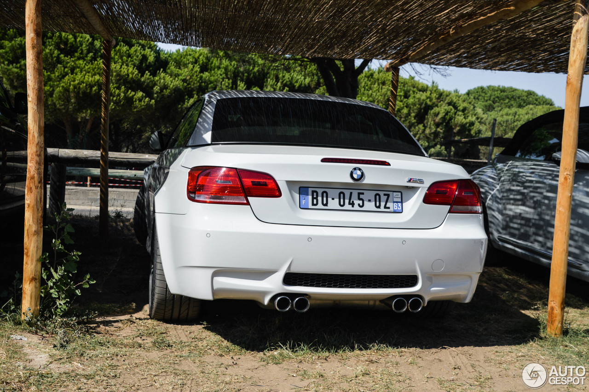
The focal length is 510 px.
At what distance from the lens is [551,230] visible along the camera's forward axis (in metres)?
4.75

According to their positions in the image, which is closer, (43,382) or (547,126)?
(43,382)

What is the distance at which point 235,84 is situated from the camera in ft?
94.3

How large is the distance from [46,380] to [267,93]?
256 centimetres

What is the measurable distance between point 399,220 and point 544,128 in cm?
345

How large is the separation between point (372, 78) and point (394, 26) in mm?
29548

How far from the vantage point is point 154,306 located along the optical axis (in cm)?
339

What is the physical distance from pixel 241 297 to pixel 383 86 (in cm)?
3223

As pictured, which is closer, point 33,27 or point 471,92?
point 33,27

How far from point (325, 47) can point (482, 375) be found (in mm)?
4253

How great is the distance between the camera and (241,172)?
2826mm

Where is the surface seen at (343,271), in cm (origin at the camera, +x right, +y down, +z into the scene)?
(28, 42, 288)

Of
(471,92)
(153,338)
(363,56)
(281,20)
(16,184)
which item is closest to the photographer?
(153,338)

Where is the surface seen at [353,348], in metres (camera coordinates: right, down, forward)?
(0.38, 0.99, 3.35)

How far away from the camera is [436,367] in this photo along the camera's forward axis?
10.1 feet

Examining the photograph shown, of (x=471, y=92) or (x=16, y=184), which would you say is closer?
(x=16, y=184)

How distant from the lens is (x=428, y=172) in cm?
308

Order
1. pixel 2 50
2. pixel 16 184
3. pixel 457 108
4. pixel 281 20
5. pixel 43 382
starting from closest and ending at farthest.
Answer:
pixel 43 382 < pixel 16 184 < pixel 281 20 < pixel 2 50 < pixel 457 108

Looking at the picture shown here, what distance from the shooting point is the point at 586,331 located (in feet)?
12.6

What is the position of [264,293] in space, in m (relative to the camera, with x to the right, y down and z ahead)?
(-0.17, 0.55, 2.87)

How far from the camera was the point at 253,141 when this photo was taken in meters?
3.36

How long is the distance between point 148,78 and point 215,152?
24.5m

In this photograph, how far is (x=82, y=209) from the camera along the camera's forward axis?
1146 cm
